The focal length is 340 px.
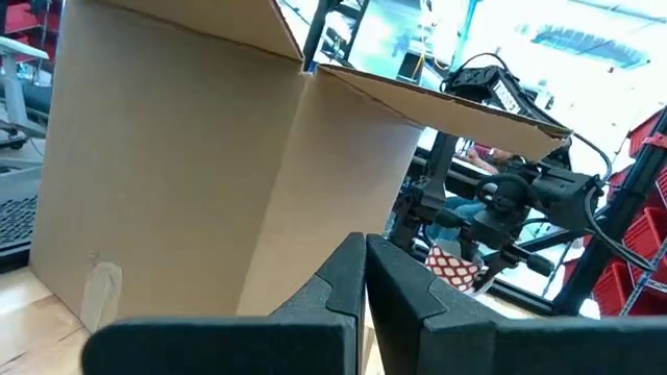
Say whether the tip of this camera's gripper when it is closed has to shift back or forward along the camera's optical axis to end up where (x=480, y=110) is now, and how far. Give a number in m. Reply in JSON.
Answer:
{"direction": "forward", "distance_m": 0.060}

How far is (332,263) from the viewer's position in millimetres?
80

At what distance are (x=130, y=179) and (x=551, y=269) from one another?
545mm

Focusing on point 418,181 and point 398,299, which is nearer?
point 398,299

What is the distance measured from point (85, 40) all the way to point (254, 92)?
0.570 feet

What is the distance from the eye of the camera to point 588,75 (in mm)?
3381

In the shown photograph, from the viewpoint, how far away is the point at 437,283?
0.069 metres

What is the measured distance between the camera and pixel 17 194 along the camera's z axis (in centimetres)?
44.3

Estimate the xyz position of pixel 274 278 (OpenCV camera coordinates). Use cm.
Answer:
(-4.8, 6.9, 26.1)

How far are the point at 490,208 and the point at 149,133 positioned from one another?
46.8 centimetres

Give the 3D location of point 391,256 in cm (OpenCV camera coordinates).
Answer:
(1.4, 1.7, 8.4)

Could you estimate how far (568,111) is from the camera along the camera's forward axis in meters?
3.436

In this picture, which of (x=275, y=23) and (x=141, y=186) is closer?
(x=275, y=23)

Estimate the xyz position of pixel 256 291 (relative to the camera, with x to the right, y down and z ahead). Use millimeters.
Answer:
(-59, 75, 250)

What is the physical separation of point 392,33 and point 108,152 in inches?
142.57

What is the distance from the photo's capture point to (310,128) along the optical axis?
0.220m

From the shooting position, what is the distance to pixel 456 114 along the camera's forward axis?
191mm

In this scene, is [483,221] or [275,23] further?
[483,221]

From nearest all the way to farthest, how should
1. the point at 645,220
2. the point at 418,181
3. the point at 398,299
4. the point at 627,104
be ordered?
the point at 398,299 → the point at 418,181 → the point at 645,220 → the point at 627,104

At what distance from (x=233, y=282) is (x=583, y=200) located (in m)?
0.440

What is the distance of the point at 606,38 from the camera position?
10.823 ft

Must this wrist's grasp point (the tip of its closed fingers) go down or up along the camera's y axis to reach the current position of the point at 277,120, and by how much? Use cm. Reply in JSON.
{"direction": "up", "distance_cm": 6.3}

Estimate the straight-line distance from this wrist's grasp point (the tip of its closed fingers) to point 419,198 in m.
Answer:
0.612

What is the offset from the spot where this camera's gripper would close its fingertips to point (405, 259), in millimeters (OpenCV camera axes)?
(7, -2, -27)

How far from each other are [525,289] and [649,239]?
4.380ft

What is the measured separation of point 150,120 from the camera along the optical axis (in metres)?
0.250

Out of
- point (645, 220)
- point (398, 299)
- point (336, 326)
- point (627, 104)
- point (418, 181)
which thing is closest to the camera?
point (336, 326)
